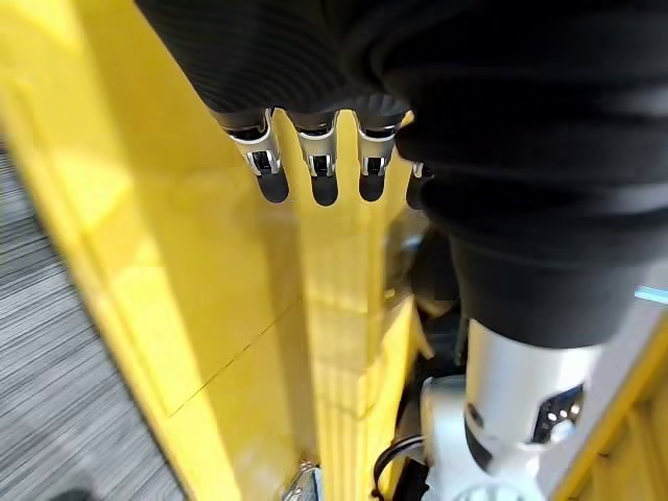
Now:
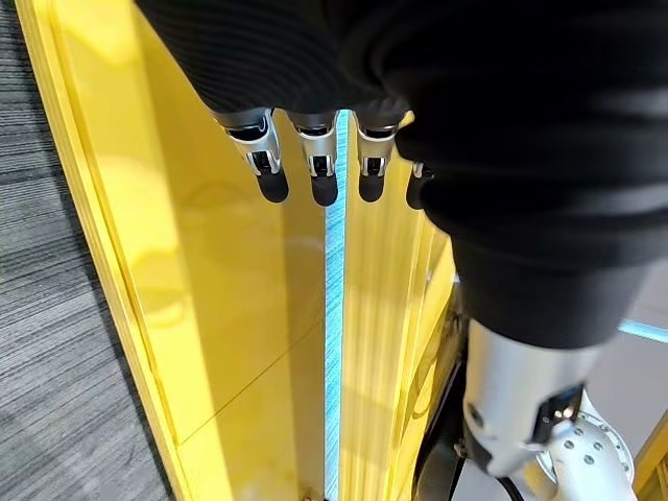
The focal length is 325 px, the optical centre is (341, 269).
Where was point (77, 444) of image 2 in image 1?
[68, 422]
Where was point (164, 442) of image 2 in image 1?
[154, 416]
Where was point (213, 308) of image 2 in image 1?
[189, 284]
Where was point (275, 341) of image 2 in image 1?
[258, 314]
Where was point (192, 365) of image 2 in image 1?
[174, 341]
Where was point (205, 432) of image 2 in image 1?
[194, 403]
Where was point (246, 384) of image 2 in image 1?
[233, 357]
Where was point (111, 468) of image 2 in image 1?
[105, 443]
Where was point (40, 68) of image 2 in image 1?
out of view
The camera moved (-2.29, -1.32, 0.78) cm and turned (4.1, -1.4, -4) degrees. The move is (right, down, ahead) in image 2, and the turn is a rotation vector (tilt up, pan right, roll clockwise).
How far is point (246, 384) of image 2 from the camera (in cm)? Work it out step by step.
Same point in image 1: (233, 357)
Lens distortion: small
With the camera's turn undone = (233, 357) rotated by (-4.1, 1.4, 4) degrees = (233, 374)
Shift in x = 233 − 246 = -13 px
Pixels from centre = 233 − 341 = -108 px
Depth = (focal length × move right − pixels from centre × move ahead) ÷ shift = (325 × (-2.29) − (-108) × 0.78) ÷ (-13) = (-744.25 − (-84.24)) ÷ (-13) = -660.01 ÷ (-13) = 50.8 cm
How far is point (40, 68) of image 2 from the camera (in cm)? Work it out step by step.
Same point in image 1: out of view, so can't triangulate
Estimated depth ≈ 21.8 cm
